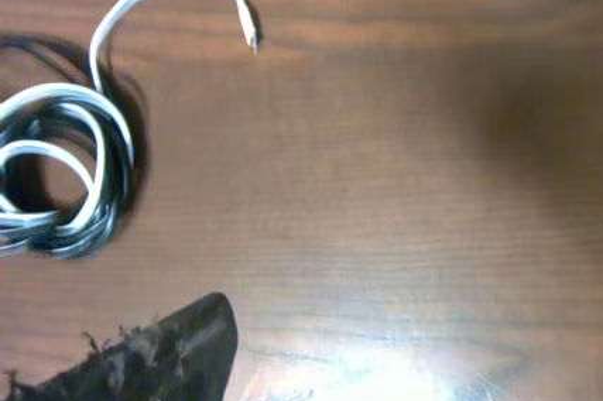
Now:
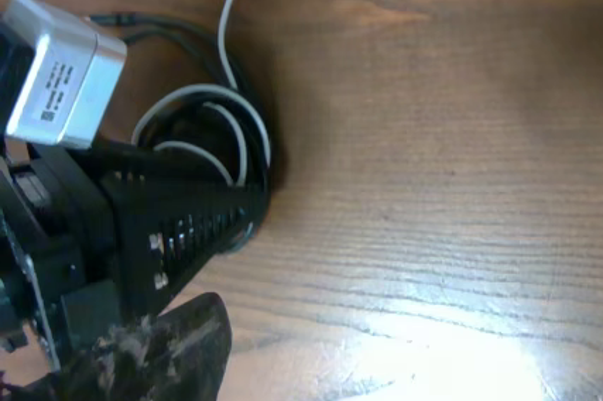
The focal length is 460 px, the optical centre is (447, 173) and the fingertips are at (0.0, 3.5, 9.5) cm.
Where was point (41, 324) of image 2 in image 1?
out of view
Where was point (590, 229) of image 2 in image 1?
[470, 234]
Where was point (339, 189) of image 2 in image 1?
[234, 211]
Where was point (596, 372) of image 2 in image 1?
[482, 366]
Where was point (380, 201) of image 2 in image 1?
[276, 220]
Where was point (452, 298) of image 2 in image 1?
[346, 309]
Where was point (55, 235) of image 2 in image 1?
out of view
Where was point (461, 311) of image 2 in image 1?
[355, 321]
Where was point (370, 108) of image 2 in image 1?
[266, 134]
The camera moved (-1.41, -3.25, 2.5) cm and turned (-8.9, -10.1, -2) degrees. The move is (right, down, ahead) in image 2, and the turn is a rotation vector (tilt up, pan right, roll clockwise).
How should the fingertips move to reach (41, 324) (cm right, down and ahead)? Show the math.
Same point in image 1: out of view, so can't triangulate
Depth by eye ~ 15.9 cm
Right of the camera ~ -14.2 cm
Down from the camera ~ 5.3 cm
Offset = (right, down, depth) - fingertips = (-14.2, 5.3, 15.9) - (0.0, 3.5, 9.5) = (-14.2, 1.8, 6.4) cm
If I closed now, would that point be between the fingertips? no
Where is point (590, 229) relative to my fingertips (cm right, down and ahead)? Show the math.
Same point in image 1: (470, 234)
Lens distortion: small
Without the rotation = (470, 234) rotated by (8.9, 10.1, 2) degrees = (552, 165)
Shift in y = 165 - 229 = -64 px
Pixels from centre = 165 - 173 = -8 px
Depth = (focal length * move down - pixels from centre * move ahead) / shift = (460 * (-3.25) - (-8) * 2.5) / (-64) = (-1495 - (-20)) / (-64) = -1475 / (-64) = 23.0 cm
Right of the camera = (x - centre x) * depth / focal length = (590 - 447) * 23.0 / 460 = 7.2 cm
Down from the camera = (y - centre y) * depth / focal length = (229 - 173) * 23.0 / 460 = 2.8 cm
Offset = (right, down, depth) - fingertips = (7.2, 2.8, 23.0) - (0.0, 3.5, 9.5) = (7.2, -0.7, 13.5) cm
If I closed now, would that point be between the fingertips? no
